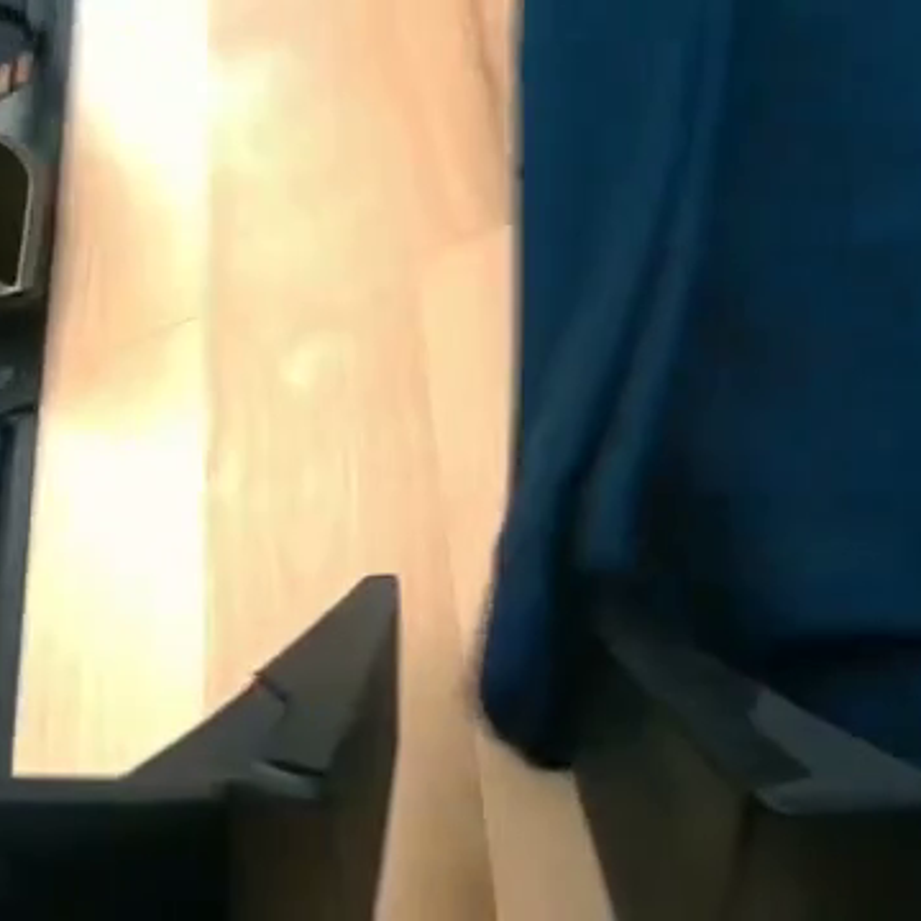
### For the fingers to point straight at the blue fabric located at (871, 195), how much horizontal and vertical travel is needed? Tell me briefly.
About 5 cm to the right and 5 cm up.

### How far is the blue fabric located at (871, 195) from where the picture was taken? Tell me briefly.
Around 11 cm.

